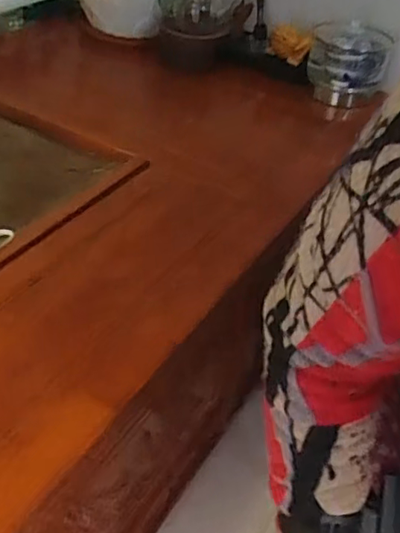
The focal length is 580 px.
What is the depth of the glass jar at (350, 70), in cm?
113.5
